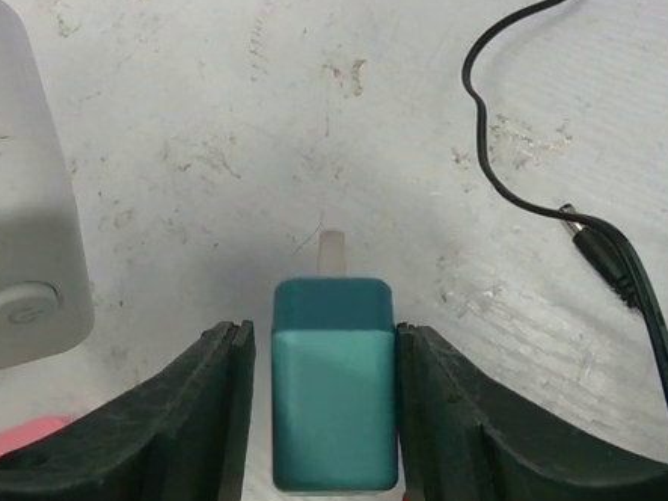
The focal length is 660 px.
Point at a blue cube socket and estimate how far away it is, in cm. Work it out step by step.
Pixel: (332, 313)
Edge pixels: (332, 277), (335, 492)
Size in the image = sqrt((335 - 332)^2 + (492 - 277)^2) = 215 px
Real size: about 4.2 cm
Distance from the camera = focal length * real size / size in the image = 660 * 4.2 / 215 = 12.9 cm
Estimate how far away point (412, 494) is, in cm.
11.4
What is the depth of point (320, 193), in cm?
23.5
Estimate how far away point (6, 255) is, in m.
0.108
